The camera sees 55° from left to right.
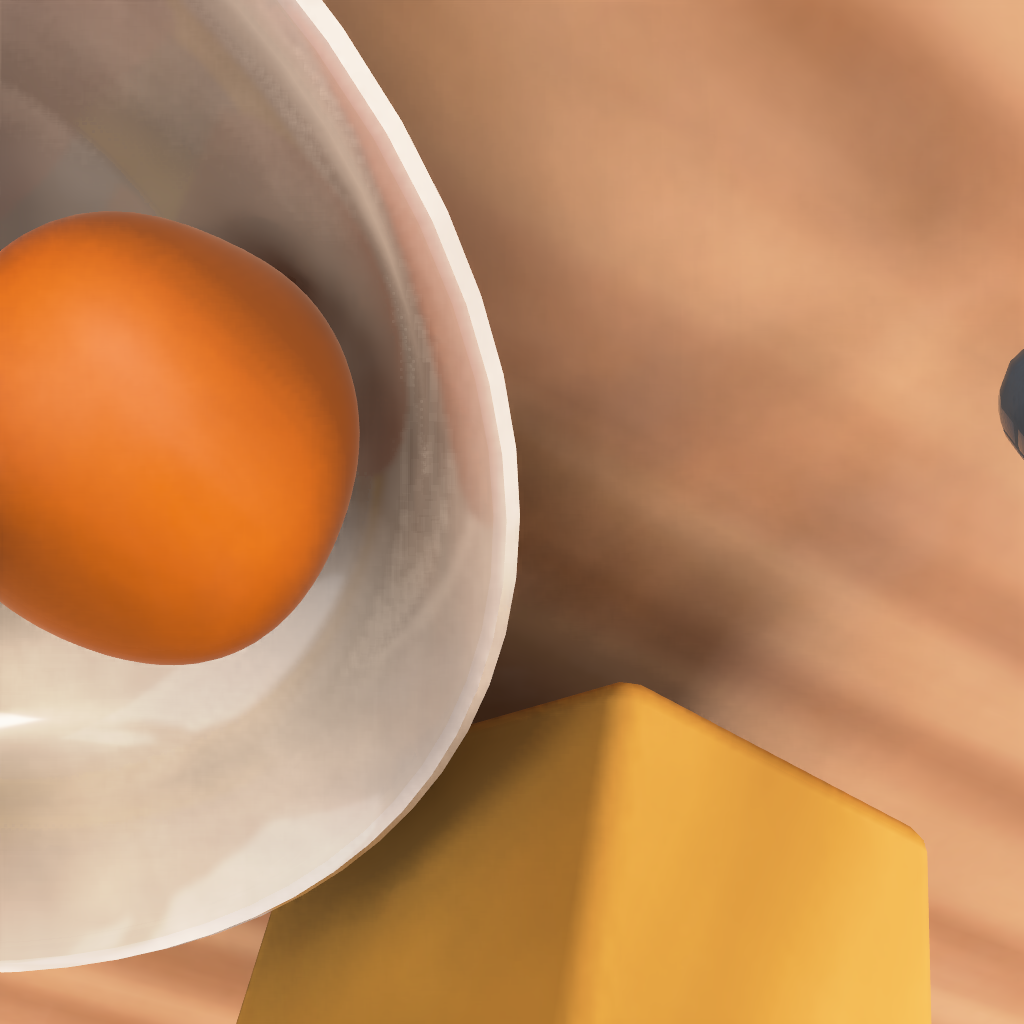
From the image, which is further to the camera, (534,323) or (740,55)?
(534,323)

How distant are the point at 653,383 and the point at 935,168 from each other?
0.048 metres

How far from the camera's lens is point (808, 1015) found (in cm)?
12.1

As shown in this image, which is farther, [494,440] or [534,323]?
[534,323]

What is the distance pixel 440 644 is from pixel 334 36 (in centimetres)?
7.2

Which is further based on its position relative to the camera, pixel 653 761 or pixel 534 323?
pixel 534 323

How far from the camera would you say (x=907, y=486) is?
0.529 feet

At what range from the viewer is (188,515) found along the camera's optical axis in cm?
9.8

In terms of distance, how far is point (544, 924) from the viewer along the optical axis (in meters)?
0.112

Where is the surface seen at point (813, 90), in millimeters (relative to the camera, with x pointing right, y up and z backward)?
(39, 55, -127)

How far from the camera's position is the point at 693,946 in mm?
113

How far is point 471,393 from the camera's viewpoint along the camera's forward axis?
9.9cm

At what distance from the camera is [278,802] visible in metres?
0.148

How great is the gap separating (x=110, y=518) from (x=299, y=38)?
4.8 centimetres

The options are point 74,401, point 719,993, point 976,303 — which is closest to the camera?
point 74,401

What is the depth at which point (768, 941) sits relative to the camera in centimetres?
12.1

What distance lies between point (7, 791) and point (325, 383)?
105mm

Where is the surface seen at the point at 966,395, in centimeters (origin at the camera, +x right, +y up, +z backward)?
(7.1, 1.8, -15.2)

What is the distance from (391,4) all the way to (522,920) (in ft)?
0.371

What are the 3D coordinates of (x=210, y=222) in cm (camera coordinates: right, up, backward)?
(-3.9, 3.8, -12.7)

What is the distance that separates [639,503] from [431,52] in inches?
2.99

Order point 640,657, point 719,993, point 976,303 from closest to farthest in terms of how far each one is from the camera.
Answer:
point 719,993 → point 976,303 → point 640,657

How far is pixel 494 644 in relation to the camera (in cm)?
11.3
